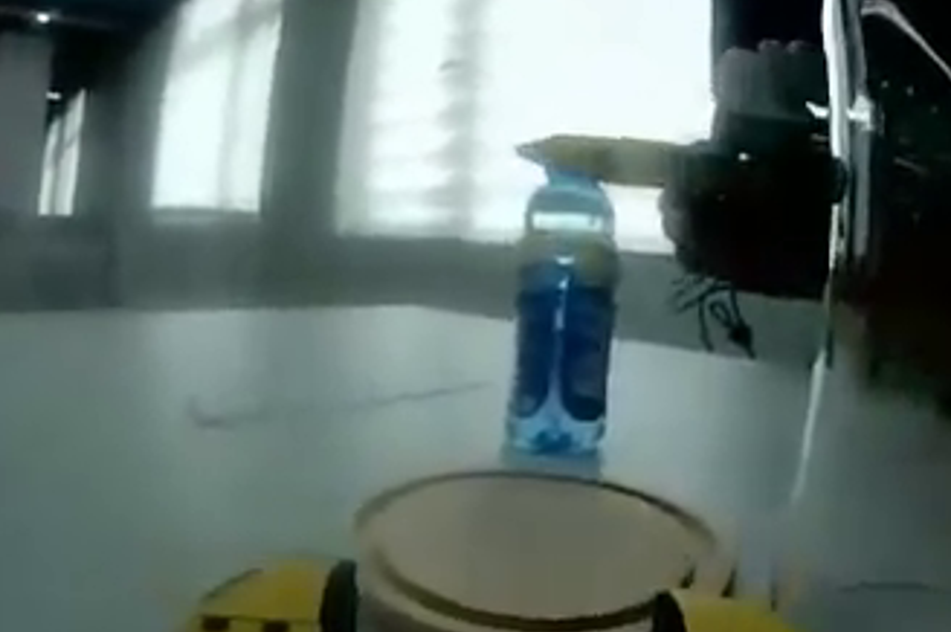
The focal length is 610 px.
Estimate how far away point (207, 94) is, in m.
3.29
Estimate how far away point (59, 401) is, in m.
0.40
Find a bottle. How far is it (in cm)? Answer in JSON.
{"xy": [566, 253], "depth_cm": 39.9}
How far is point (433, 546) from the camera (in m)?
0.24
